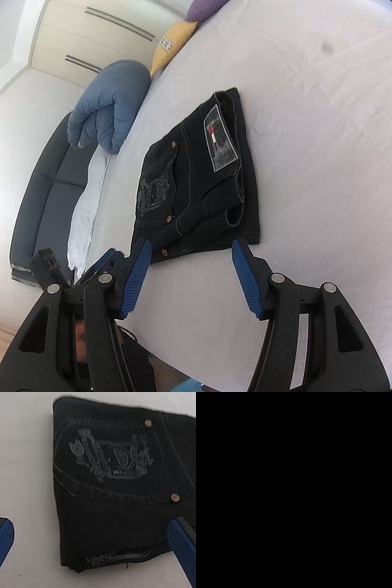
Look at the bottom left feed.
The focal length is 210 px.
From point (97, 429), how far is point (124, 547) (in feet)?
0.524

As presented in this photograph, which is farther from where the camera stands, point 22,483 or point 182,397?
point 182,397

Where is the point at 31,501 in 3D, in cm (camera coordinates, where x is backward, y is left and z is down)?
(-22.5, 7.6, 1.4)

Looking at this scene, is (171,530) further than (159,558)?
No

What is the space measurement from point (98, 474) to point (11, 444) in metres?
0.142

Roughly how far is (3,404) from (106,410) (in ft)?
0.648

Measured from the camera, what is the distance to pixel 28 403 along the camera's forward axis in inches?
13.35

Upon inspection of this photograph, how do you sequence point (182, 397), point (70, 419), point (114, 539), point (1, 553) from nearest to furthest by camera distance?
point (1, 553)
point (114, 539)
point (70, 419)
point (182, 397)

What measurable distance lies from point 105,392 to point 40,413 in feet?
0.528

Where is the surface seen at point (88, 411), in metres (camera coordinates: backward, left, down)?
(-0.284, 0.014, -0.116)

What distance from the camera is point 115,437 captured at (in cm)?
26.7

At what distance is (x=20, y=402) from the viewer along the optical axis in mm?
338

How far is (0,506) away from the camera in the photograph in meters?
0.212

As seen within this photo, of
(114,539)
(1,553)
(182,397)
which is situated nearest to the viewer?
(1,553)

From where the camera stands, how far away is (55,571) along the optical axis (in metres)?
0.183

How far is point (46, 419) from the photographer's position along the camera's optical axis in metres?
0.319

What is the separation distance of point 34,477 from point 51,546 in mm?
93

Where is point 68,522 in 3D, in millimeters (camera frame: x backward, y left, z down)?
(-190, 28, 32)

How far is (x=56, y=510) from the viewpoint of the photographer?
224 millimetres

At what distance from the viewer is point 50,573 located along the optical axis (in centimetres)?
18.0

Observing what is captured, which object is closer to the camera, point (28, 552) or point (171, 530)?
point (171, 530)

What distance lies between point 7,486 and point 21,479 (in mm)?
20

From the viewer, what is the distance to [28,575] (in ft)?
0.571
